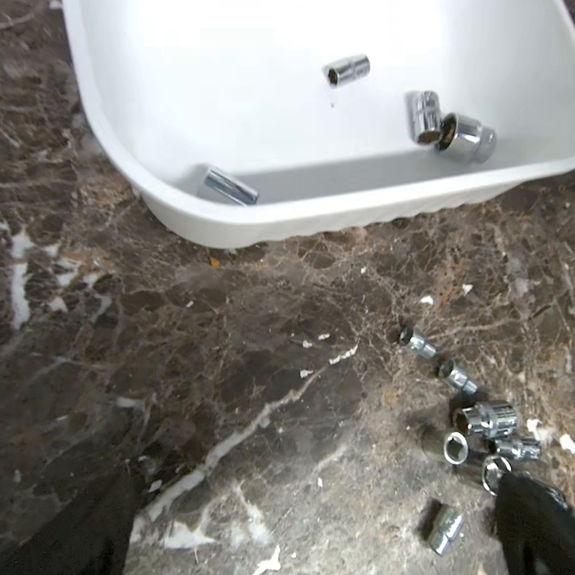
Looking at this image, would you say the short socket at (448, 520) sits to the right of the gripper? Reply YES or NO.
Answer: YES
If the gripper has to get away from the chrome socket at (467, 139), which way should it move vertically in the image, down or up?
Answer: down
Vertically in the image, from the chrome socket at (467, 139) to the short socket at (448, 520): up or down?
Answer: down
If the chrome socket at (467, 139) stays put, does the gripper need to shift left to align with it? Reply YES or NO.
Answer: NO
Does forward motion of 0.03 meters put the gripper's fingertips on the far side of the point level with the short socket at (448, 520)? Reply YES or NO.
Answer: NO
